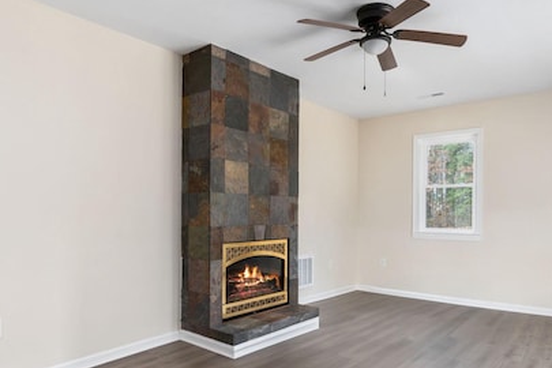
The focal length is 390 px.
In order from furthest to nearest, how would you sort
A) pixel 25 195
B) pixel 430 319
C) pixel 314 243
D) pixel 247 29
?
pixel 314 243 → pixel 430 319 → pixel 247 29 → pixel 25 195

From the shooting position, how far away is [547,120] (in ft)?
14.3

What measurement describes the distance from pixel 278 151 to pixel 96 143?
1682 mm

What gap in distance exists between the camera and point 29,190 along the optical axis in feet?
8.89

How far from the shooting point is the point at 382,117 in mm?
5738

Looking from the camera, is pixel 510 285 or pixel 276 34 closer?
pixel 276 34

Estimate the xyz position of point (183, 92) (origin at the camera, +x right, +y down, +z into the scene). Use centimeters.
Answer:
(-84, -82, 369)

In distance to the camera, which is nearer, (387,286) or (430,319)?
(430,319)

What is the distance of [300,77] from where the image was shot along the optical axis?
13.9 ft

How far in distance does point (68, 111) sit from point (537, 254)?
16.2 feet

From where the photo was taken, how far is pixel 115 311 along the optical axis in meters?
3.08

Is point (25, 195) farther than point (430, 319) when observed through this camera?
No

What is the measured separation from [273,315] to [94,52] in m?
2.63

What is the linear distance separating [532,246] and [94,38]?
489 centimetres

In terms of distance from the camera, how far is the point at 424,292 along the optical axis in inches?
200

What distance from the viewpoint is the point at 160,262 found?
3407 millimetres

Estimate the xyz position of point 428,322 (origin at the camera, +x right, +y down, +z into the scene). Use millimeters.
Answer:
(1661, 1505, 3975)

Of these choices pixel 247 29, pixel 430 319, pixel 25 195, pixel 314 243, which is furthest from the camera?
pixel 314 243

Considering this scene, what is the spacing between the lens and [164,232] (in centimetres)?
346

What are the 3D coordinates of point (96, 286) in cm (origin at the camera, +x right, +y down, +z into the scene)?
(-138, 81, 299)

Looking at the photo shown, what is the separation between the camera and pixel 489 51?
3.39 metres

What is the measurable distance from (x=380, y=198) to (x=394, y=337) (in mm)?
2536

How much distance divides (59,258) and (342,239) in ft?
12.3
